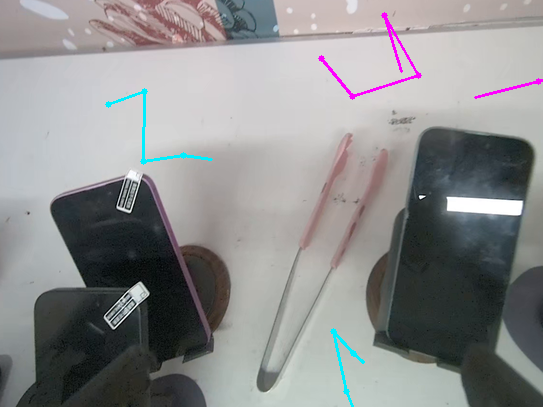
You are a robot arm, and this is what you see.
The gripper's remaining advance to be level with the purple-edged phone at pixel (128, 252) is thirteen centimetres.
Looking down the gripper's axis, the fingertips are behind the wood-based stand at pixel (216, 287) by seventeen centimetres.
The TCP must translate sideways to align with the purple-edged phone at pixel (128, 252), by thirteen centimetres left.
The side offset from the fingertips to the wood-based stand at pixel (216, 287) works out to nine centimetres left.
